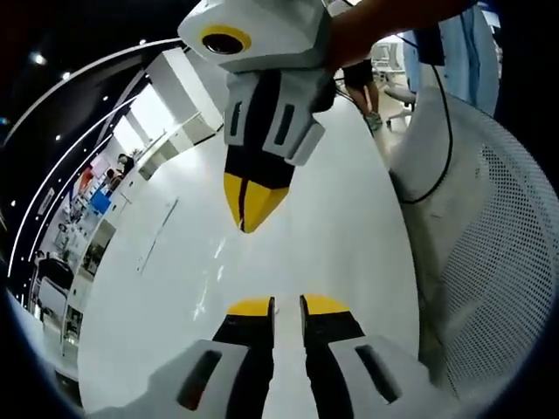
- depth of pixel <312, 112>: 10.0 centimeters
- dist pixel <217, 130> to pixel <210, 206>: 405.4 centimeters
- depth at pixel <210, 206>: 42.1 centimeters
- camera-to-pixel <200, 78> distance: 334.6 centimeters
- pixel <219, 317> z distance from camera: 22.5 centimeters
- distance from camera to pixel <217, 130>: 379.0 centimeters
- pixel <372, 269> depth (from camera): 19.7 centimeters
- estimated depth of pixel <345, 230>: 24.9 centimeters
